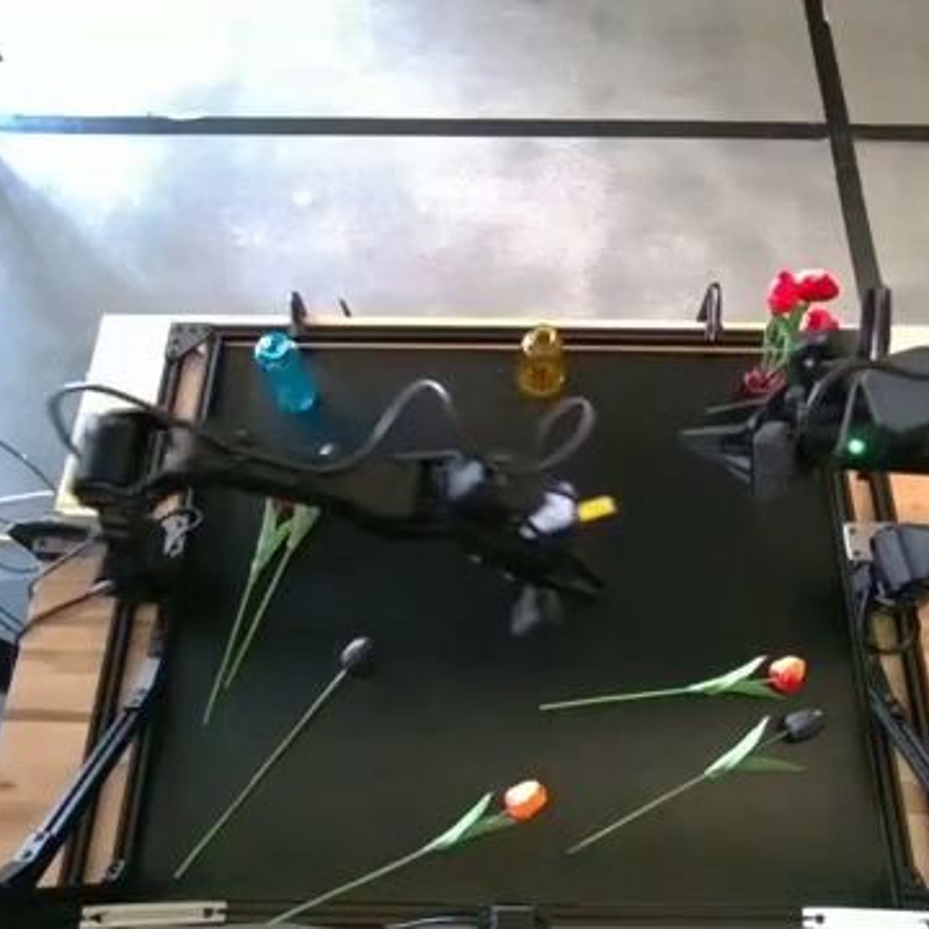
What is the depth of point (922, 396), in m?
0.527
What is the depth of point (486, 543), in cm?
80.7
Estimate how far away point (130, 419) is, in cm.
72.0
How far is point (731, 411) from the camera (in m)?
0.712
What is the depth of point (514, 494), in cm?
73.7
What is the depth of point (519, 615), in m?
0.793
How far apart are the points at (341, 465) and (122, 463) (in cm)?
18.3
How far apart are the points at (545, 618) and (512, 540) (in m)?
0.083
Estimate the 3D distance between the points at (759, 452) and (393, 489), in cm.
33.4
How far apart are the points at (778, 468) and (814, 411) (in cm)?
6.9
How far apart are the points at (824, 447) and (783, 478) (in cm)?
6.5
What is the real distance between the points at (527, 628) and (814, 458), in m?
0.308
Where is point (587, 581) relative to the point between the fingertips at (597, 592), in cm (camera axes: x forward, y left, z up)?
0.2, 1.1, 1.1
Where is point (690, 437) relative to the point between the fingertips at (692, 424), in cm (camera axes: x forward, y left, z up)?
-2.9, 0.9, -1.2
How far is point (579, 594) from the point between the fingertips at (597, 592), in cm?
3.5
